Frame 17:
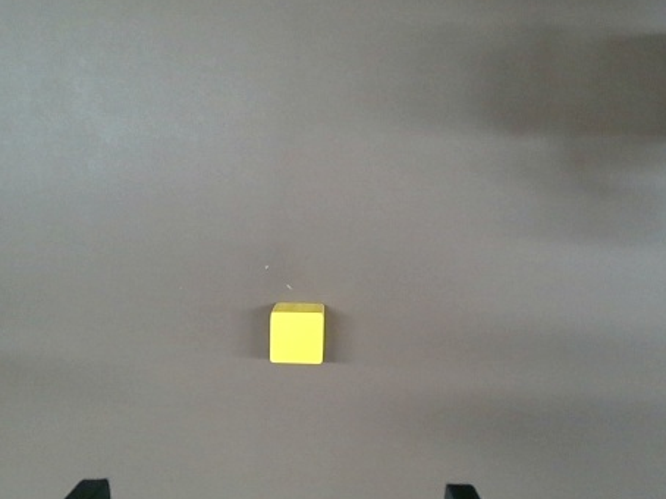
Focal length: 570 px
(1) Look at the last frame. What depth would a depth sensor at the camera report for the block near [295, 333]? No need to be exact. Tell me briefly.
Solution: 53 centimetres, roughly.
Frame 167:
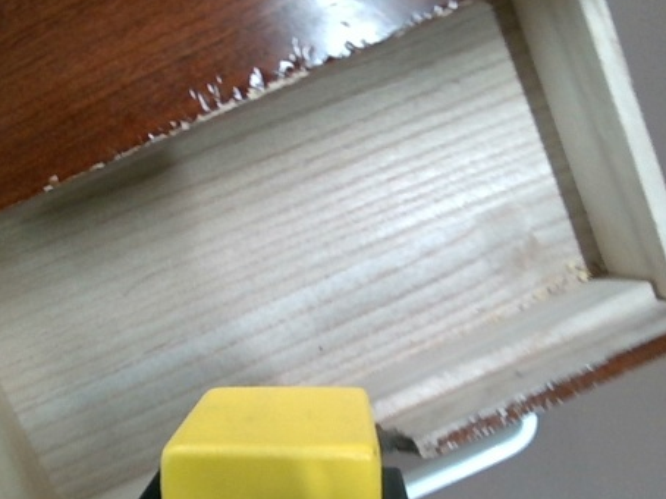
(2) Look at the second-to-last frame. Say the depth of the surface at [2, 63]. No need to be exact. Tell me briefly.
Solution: I'd say 56 centimetres.
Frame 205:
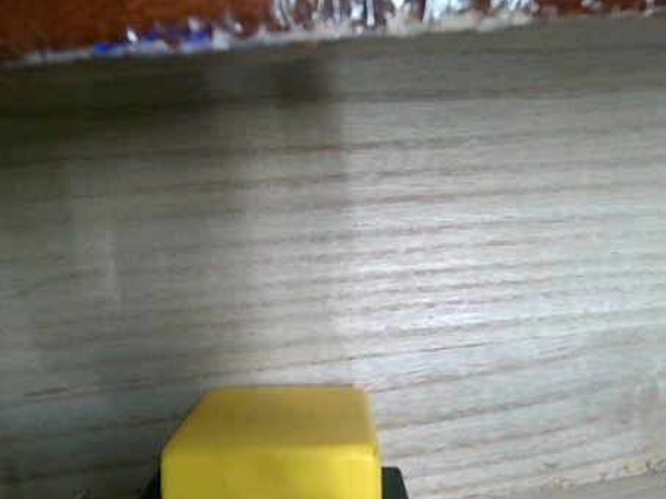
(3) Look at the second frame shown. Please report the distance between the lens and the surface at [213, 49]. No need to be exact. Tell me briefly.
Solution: The depth is 19 centimetres.
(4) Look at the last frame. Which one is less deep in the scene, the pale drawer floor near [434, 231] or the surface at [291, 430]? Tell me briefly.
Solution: the surface at [291, 430]
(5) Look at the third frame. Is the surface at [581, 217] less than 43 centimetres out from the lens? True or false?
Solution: True
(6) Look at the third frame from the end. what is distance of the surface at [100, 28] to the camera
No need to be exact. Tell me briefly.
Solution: About 55 centimetres.
